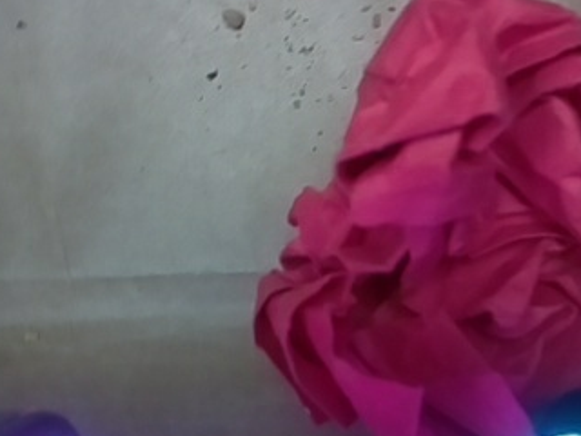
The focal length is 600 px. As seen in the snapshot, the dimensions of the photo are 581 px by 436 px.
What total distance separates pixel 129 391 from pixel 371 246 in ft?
0.183

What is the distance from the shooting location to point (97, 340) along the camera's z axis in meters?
0.102

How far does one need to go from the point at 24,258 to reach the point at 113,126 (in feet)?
0.089

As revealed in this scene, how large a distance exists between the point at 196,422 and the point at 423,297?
5.3 cm

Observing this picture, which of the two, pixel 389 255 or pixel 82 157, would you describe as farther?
pixel 82 157

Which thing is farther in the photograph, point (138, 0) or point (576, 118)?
point (138, 0)

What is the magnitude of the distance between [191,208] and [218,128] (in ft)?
0.046

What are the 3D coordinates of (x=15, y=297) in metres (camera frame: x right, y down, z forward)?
(-0.047, 0.013, 0.101)

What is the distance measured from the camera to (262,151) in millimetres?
101

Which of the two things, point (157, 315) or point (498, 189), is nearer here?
point (498, 189)

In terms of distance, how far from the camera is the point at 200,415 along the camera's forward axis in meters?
0.102

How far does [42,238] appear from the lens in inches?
3.98

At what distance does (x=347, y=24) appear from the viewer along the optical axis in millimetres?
100

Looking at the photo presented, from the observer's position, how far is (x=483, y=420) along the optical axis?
65 millimetres

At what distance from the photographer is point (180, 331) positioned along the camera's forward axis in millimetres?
102

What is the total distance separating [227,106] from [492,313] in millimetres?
56

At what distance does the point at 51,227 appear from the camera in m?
0.101

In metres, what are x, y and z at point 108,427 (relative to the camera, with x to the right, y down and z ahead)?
(-0.031, 0.036, 0.101)

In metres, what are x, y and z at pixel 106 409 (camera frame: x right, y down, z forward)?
(-0.032, 0.033, 0.101)

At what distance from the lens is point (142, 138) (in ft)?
0.330
